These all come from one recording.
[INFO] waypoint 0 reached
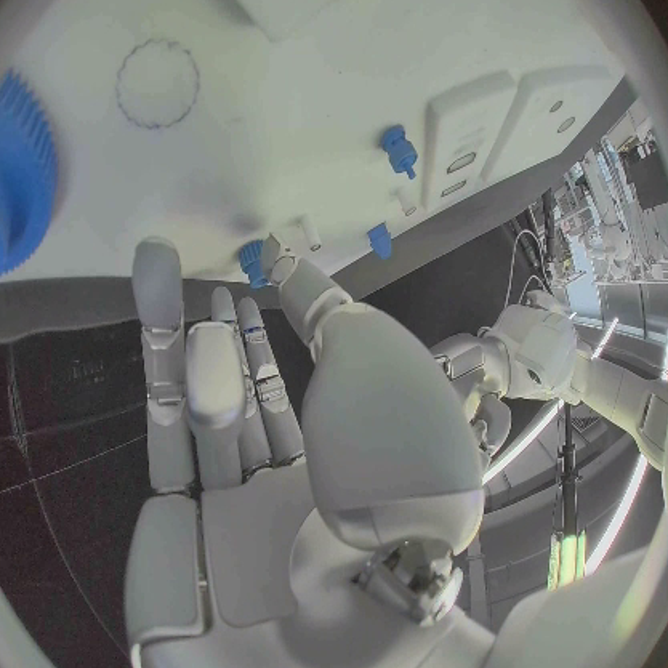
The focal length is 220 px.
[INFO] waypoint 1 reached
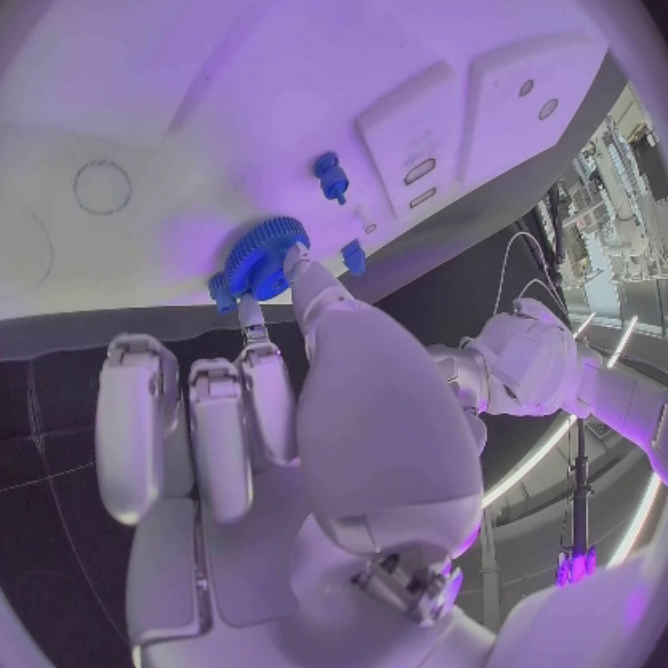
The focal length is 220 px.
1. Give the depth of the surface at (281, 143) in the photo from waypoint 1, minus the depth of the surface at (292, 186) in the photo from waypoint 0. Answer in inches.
-1.0 inches
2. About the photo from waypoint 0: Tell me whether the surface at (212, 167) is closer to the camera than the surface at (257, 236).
Yes
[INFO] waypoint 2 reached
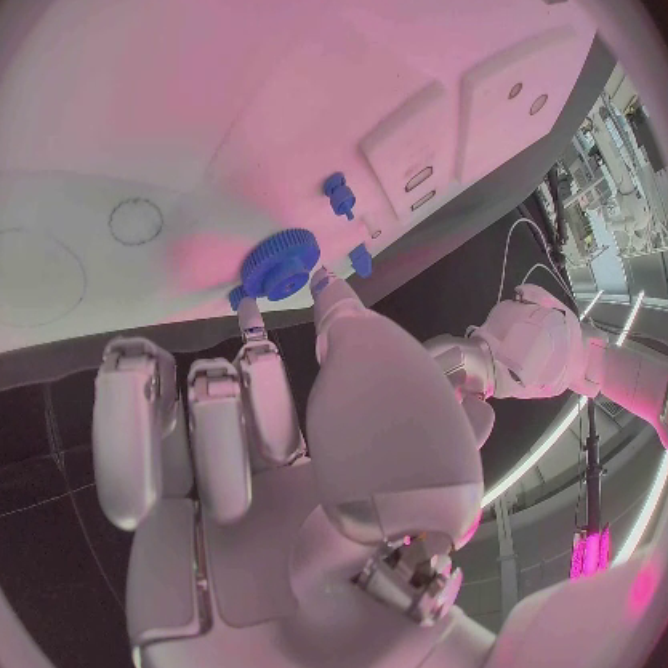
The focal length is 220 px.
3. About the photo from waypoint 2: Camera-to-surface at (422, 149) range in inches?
Around 4.3 inches
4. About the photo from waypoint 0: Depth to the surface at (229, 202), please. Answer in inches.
Around 3.6 inches
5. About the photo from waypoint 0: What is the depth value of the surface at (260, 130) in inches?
Around 2.5 inches
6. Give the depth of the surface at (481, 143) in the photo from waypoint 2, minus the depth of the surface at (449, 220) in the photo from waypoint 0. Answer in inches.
-6.1 inches
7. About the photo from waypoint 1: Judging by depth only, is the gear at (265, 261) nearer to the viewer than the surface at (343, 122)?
No
